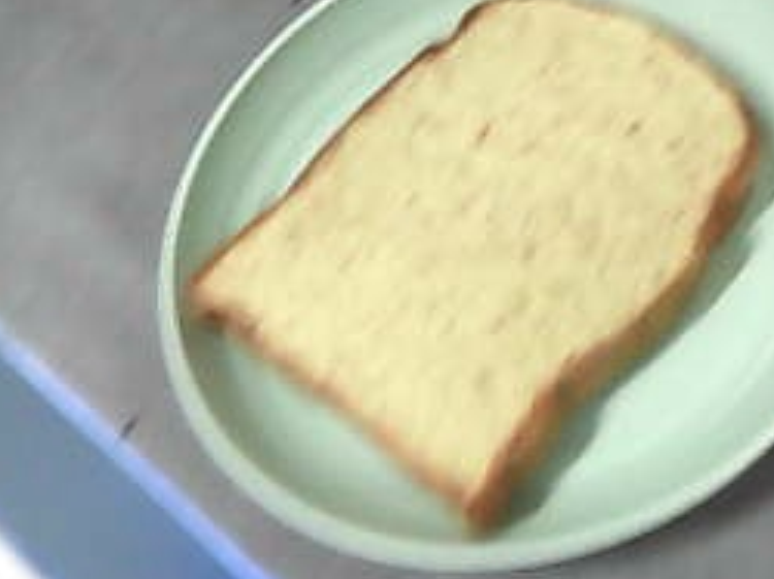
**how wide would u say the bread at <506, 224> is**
around 13.7cm

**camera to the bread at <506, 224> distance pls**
around 37.8cm

